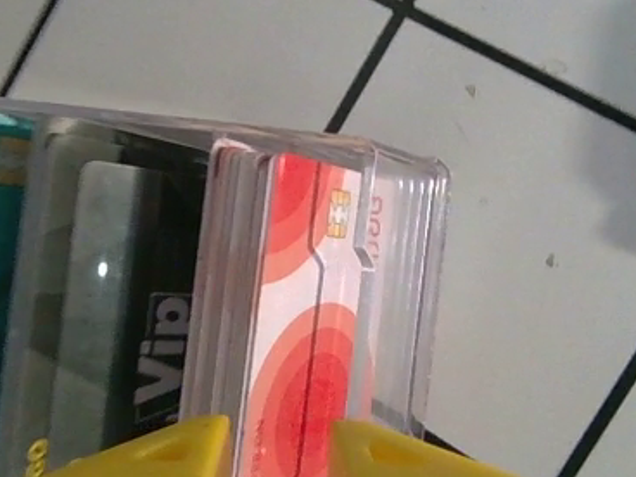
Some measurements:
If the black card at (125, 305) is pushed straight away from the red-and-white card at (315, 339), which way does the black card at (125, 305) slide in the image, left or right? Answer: left
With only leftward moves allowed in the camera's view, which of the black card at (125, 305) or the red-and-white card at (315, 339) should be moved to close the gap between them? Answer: the red-and-white card
